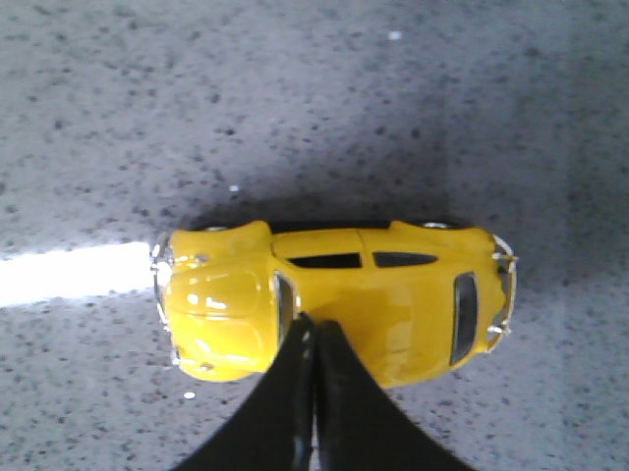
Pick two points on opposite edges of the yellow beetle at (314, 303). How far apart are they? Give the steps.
Physical span ≈ 10.5 cm
Opposite edges: (158, 303), (513, 303)
Span in the image = 513 - 158 = 355 px
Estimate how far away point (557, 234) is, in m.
0.168
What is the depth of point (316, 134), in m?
0.156
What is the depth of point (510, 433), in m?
0.182
